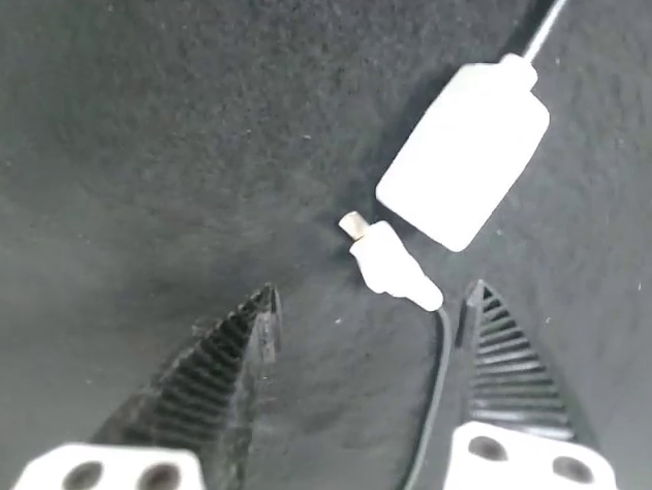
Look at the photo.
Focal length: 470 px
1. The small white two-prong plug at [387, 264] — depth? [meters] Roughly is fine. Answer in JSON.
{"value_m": 0.16}
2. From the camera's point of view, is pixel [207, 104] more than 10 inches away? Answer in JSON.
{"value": false}
